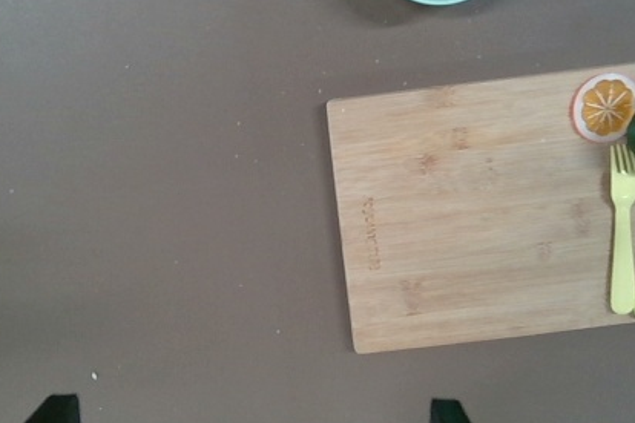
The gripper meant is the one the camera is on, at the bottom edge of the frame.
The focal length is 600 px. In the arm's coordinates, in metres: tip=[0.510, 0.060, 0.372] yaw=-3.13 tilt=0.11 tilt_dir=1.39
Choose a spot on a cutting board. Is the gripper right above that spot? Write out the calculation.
Cutting board: pixel (474, 209)
Where the gripper would land: (292, 170)
Gap right in the picture ≈ 0.161 m
Gap up in the picture ≈ -0.034 m
Picture right, in the arm's axes = (cos(yaw), sin(yaw)) = (cos(-3.13), sin(-3.13)) = (-1.000, -0.012)
Picture up, in the arm's axes = (-sin(yaw), cos(yaw)) = (0.012, -1.000)
Move = gap right × picture right + gap up × picture up = 0.161 × (-1.000, -0.012) + (-0.034) × (0.012, -1.000) = (-0.161, 0.032) m
Target = tip + move = (0.510, 0.060) + (-0.161, 0.032) = (0.349, 0.092) m
Length of the move = √((-0.161)² + 0.032²) = 0.164 m
Lined up (within 0.02 m)? 0.164 ≥ 0.02, so no
